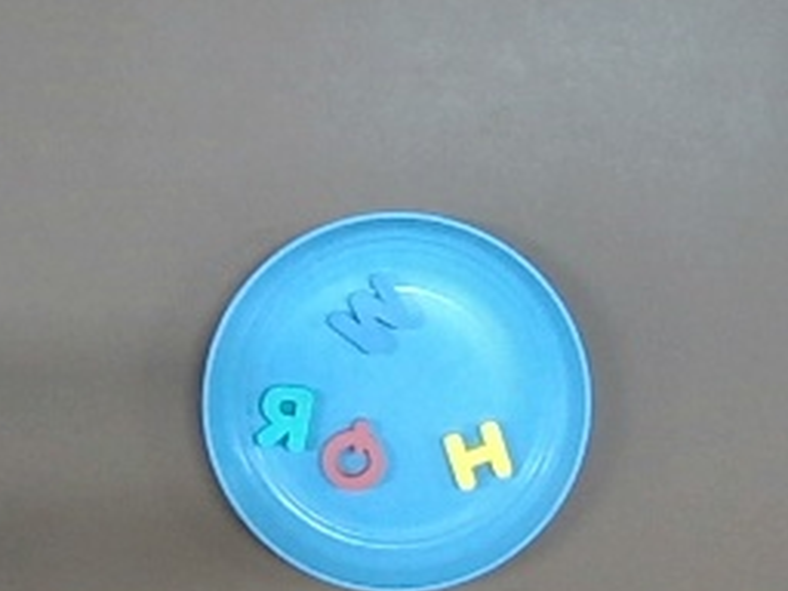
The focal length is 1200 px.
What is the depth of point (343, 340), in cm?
61.5
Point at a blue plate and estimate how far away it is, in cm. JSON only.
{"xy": [426, 537], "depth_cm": 62.5}
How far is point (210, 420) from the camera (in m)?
0.599
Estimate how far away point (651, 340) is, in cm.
62.4
